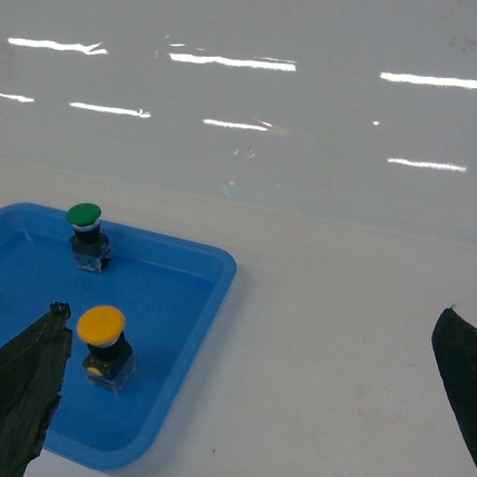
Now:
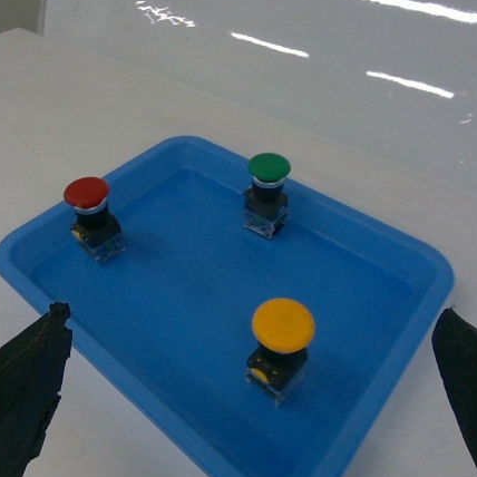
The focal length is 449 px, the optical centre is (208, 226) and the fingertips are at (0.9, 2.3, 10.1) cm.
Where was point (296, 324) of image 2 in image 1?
[110, 320]
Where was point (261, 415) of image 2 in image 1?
[105, 405]
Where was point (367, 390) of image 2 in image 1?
[178, 360]
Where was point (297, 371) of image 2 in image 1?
[125, 362]
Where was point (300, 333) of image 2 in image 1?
[113, 326]
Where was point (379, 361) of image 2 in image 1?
[186, 338]
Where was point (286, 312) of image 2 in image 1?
[102, 315]
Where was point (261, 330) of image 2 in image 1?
[83, 332]
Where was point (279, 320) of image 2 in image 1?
[96, 321]
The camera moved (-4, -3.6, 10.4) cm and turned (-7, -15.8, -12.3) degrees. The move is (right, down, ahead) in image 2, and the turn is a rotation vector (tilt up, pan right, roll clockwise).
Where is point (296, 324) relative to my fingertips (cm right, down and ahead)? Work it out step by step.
Match in image 1: (110, 320)
Lens distortion: small
Without the rotation = (110, 320) rotated by (7, 15.8, 12.3) degrees = (224, 253)
Parallax in x = 224 - 296 = -72 px
Pixels from centre = 224 - 208 = 16 px
Depth = (focal length * move right - pixels from centre * move ahead) / parallax = (449 * (-4) - 16 * 10.4) / (-72) = (-1796 - 166.4) / (-72) = -1962.4 / (-72) = 27.3 cm
Right of the camera = (x - centre x) * depth / focal length = (296 - 208) * 27.3 / 449 = 5.4 cm
Down from the camera = (y - centre y) * depth / focal length = (324 - 226) * 27.3 / 449 = 6.0 cm
From the fingertips = (right, down, depth) - fingertips = (5.4, 6.0, 27.3) - (0.9, 2.3, 10.1) = (4.5, 3.7, 17.2) cm
If I closed now, would that point be between the fingertips? no
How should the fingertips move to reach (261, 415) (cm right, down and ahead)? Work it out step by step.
Match in image 1: (105, 405)
Lens distortion: small
Without the rotation = (105, 405) rotated by (7, 15.8, 12.3) degrees = (204, 328)
Parallax in y = 328 - 415 = -87 px
Pixels from centre = 328 - 226 = 102 px
Depth = (focal length * move down - pixels from centre * move ahead) / parallax = (449 * (-3.6) - 102 * 10.4) / (-87) = (-1616.4 - 1060.8) / (-87) = -2677.2 / (-87) = 30.8 cm
Right of the camera = (x - centre x) * depth / focal length = (261 - 208) * 30.8 / 449 = 3.6 cm
Down from the camera = (y - centre y) * depth / focal length = (415 - 226) * 30.8 / 449 = 13.0 cm
From the fingertips = (right, down, depth) - fingertips = (3.6, 13.0, 30.8) - (0.9, 2.3, 10.1) = (2.7, 10.7, 20.7) cm
If I closed now, would that point be between the fingertips? no
